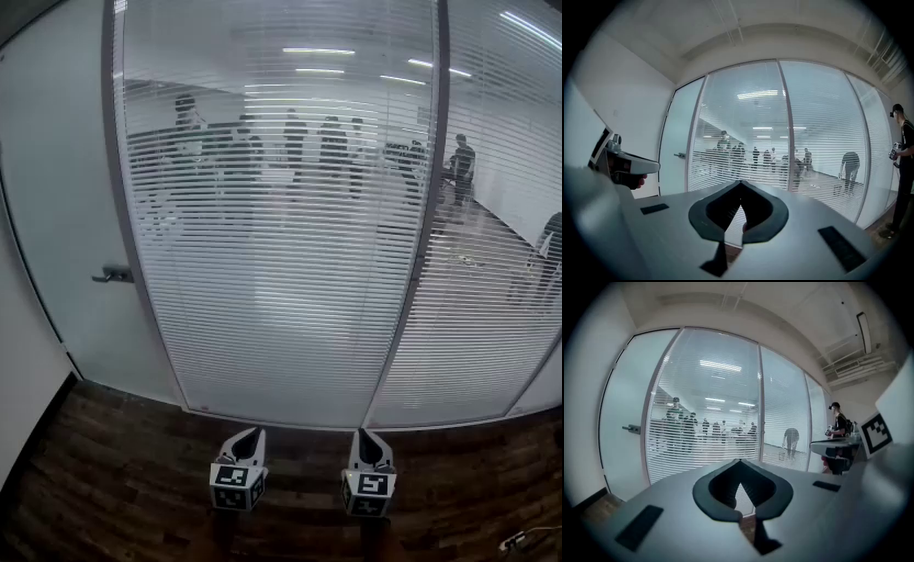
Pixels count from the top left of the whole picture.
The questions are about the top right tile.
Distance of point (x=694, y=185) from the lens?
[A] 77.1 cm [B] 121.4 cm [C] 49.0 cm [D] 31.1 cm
[A]
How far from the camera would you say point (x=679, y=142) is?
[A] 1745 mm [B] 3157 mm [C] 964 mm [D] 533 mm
[C]
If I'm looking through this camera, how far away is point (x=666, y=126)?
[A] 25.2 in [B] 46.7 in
[B]
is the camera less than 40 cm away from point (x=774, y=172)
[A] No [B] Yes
[A]
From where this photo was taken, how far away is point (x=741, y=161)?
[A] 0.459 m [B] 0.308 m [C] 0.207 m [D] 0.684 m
[D]
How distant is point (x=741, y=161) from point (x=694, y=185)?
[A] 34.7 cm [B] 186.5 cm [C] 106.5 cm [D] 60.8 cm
[D]
